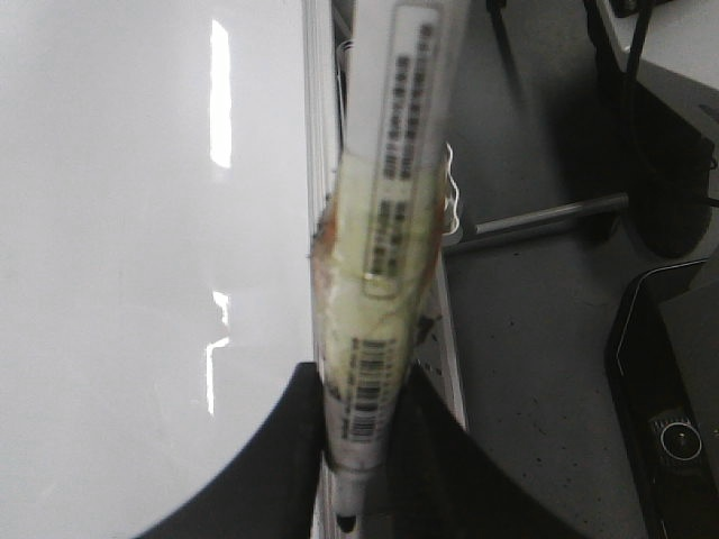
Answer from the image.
Need depth of the tape-wrapped white marker pen at (382, 282) from the camera.
Answer:
Approximately 8.2 cm.
What depth would a depth sensor at the camera report for pixel (390, 294)?
Answer:
Approximately 8.3 cm.
What's the range from the camera to pixel (6, 362)?
Answer:
Approximately 21.9 cm.
Where along the depth axis is pixel (352, 56), counting from the camera?
Answer:
Approximately 7.1 cm.
